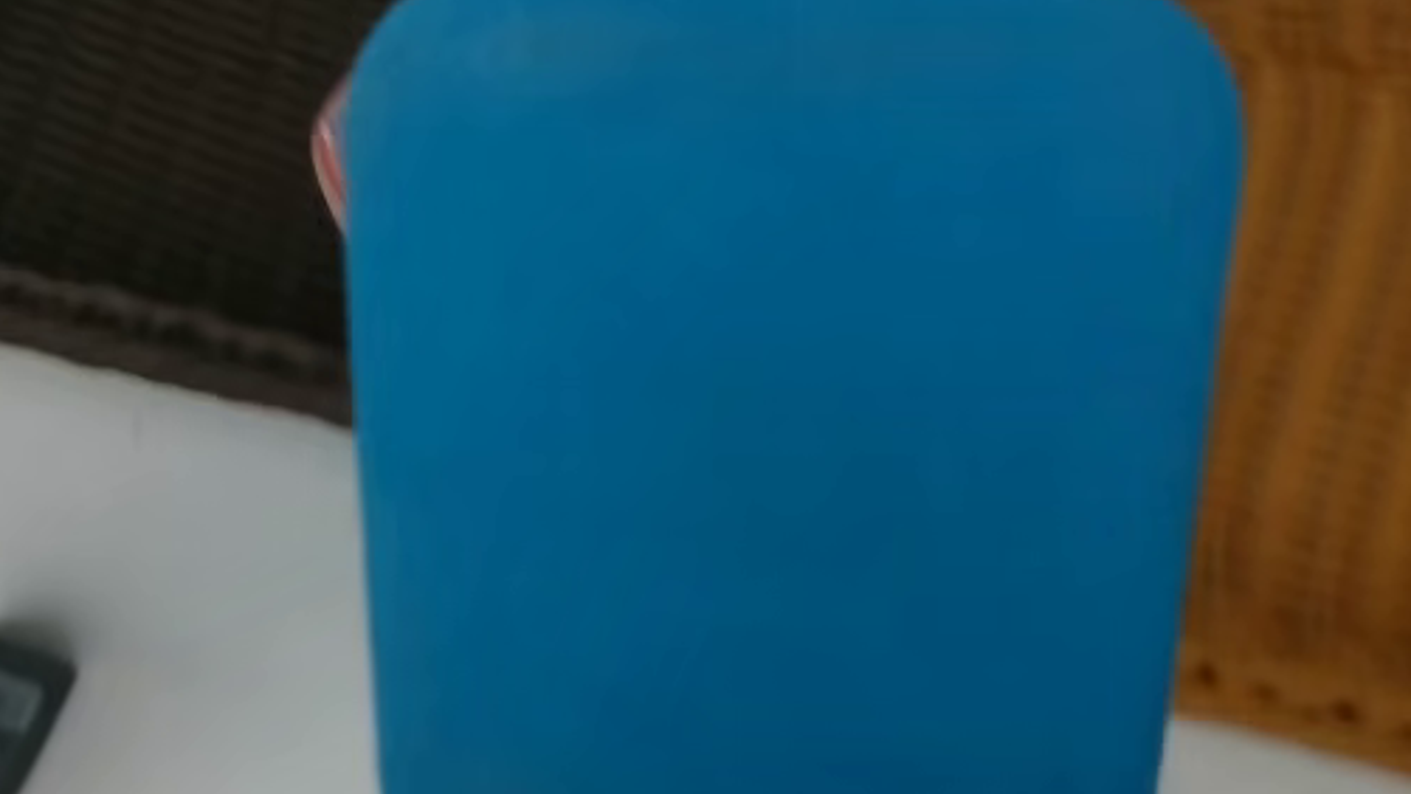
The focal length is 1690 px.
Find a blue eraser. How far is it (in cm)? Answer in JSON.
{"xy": [784, 527], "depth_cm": 9.9}
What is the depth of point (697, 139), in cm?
9.2
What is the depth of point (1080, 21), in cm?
9.1
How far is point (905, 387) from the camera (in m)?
0.096
